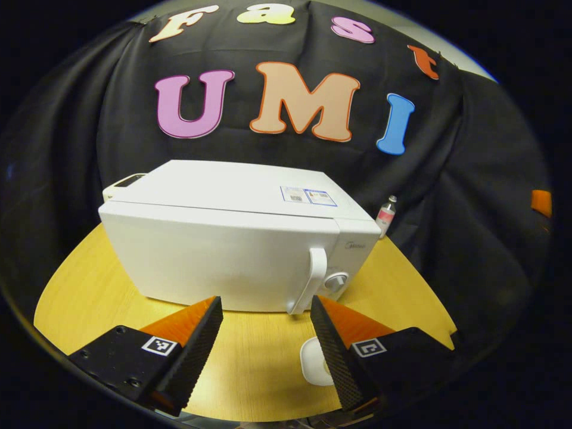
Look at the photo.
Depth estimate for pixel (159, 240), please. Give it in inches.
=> Approximately 7.8 in.
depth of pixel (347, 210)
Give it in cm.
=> Approximately 27.2 cm.
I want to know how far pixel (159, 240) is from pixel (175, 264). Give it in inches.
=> Approximately 1.9 in.
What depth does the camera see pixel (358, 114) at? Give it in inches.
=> Approximately 21.7 in.
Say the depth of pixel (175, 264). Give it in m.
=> Approximately 0.224 m.
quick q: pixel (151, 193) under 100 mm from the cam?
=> No.
